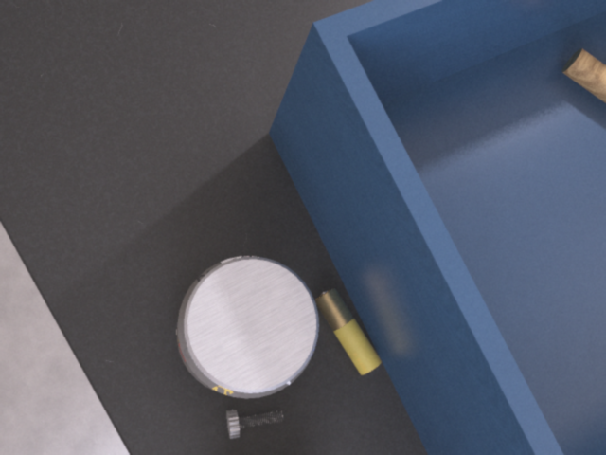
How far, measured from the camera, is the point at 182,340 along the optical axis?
400 millimetres

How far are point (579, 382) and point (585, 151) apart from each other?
19.7cm

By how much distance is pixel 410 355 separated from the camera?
43.7 cm

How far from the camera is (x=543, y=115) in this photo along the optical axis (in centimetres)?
57.1

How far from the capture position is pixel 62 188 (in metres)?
0.482

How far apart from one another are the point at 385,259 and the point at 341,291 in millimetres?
106

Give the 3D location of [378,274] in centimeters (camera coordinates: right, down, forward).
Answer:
(4.9, 3.1, 42.9)

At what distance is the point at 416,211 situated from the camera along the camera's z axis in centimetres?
34.7

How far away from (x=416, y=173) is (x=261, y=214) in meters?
0.181

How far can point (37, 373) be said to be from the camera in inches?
51.33

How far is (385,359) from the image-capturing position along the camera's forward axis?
1.605 ft

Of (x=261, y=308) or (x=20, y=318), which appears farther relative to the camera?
(x=20, y=318)

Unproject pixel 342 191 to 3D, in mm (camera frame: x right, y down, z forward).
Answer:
(25, -23, 426)

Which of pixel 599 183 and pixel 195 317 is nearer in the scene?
pixel 195 317

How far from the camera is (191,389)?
0.469 meters

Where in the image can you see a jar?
[247, 327]

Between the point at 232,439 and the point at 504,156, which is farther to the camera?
the point at 504,156

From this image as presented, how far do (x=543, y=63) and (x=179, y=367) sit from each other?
15.88 inches
